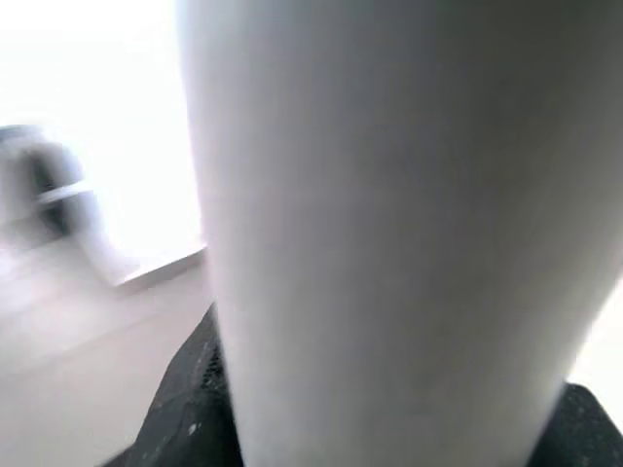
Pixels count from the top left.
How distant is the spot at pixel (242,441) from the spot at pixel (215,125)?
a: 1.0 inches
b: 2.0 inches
b
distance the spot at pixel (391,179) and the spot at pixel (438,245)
0.4 inches.
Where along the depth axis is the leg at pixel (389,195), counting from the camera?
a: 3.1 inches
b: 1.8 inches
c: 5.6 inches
b
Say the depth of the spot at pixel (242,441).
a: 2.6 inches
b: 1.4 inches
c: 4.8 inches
a
